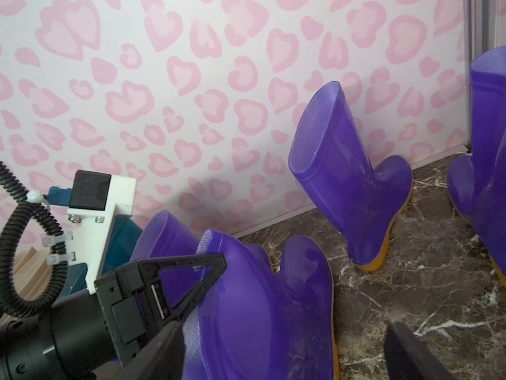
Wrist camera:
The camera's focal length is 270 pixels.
fingertips to the corner purple boot near (360, 197) ... 14 in
